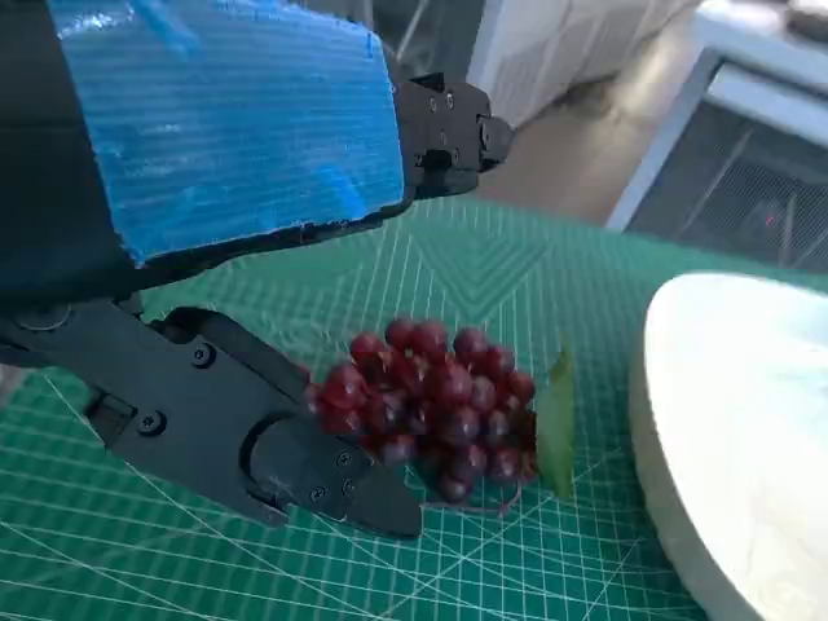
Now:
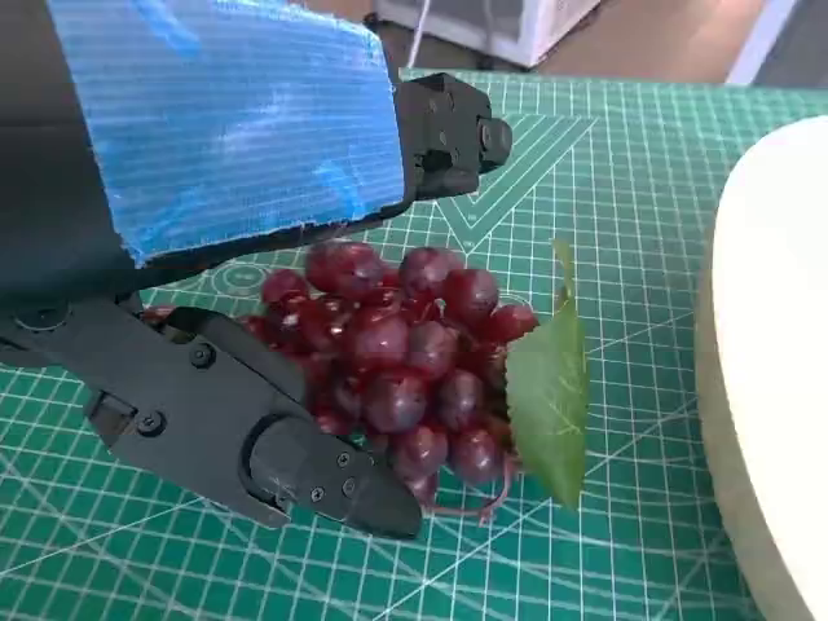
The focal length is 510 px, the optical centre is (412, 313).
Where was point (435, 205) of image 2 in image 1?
[444, 294]
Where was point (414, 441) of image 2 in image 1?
[471, 452]
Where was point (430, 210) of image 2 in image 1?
[441, 297]
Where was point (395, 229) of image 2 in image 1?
[416, 309]
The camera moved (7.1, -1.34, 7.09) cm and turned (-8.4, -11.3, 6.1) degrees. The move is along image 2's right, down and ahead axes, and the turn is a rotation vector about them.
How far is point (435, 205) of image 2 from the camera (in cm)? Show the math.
Match in image 1: (444, 294)
Lens distortion: small
With the camera's turn undone = (444, 294) rotated by (8.4, 11.3, -6.1) degrees = (543, 207)
Disparity in x = 543 − 435 = 108 px
Pixels from centre = 543 − 412 = 131 px
Depth = (focal length × move right − pixels from centre × move ahead) ÷ disparity = (510 × 7.1 − 131 × 7.09) ÷ 108 = (3621 − 928.79) ÷ 108 = 2692.21 ÷ 108 = 24.9 cm
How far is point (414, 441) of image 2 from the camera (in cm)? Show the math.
Match in image 1: (471, 452)
Lens distortion: small
With the camera's turn undone = (471, 452) rotated by (8.4, 11.3, -6.1) degrees = (584, 366)
Disparity in x = 584 − 414 = 170 px
Pixels from centre = 584 − 412 = 172 px
Depth = (focal length × move right − pixels from centre × move ahead) ÷ disparity = (510 × 7.1 − 172 × 7.09) ÷ 170 = (3621 − 1219.48) ÷ 170 = 2401.52 ÷ 170 = 14.1 cm
